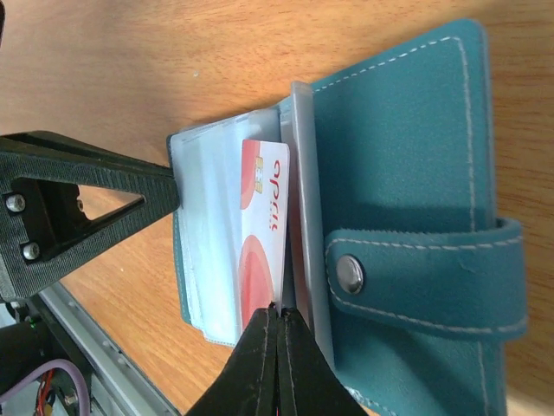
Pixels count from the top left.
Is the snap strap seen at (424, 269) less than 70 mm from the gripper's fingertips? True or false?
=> True.
